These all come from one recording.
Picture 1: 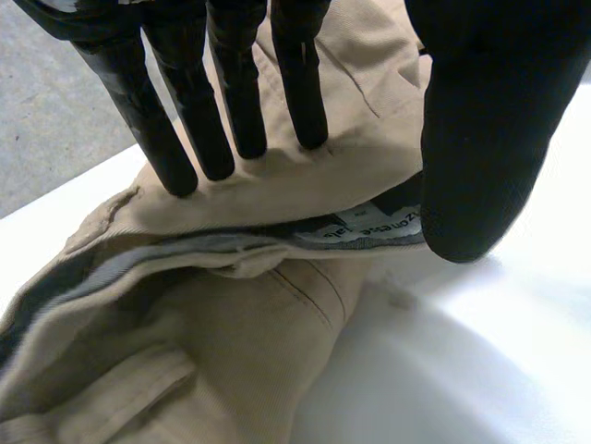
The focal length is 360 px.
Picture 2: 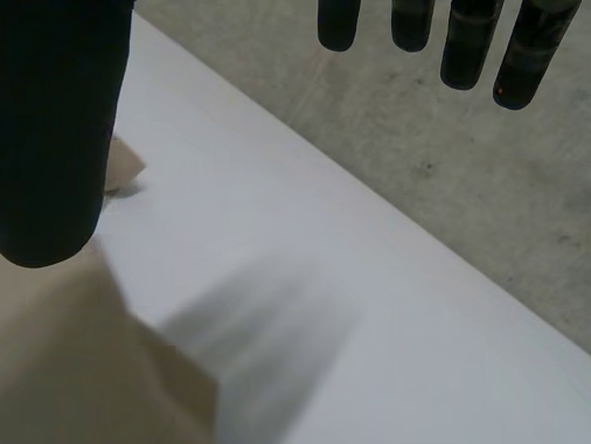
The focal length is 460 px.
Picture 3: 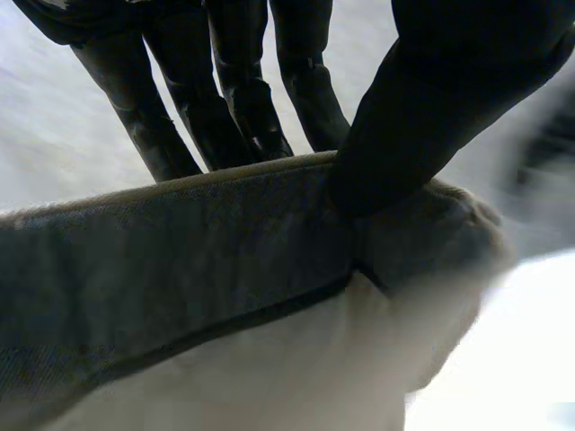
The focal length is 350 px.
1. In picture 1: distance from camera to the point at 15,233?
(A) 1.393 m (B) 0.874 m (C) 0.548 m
(C) 0.548 m
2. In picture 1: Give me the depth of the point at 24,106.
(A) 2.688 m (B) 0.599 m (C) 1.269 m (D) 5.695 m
(B) 0.599 m
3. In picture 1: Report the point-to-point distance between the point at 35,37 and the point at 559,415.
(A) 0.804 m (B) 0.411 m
(A) 0.804 m
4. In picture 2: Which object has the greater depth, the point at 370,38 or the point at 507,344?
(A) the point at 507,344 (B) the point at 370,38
(B) the point at 370,38
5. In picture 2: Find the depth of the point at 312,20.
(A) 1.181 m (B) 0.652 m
(B) 0.652 m
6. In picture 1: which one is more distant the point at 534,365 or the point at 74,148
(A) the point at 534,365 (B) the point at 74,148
(B) the point at 74,148
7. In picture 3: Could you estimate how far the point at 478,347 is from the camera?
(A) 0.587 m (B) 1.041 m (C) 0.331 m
(A) 0.587 m
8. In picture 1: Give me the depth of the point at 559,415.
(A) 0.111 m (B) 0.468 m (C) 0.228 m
(C) 0.228 m
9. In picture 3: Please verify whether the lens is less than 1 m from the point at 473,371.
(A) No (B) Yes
(B) Yes
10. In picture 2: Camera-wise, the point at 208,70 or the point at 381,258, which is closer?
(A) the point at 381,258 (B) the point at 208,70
(A) the point at 381,258
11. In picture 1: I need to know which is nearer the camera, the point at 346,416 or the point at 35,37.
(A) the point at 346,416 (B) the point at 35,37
(A) the point at 346,416
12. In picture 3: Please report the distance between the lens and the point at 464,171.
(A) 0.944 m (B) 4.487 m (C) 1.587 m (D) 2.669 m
(A) 0.944 m
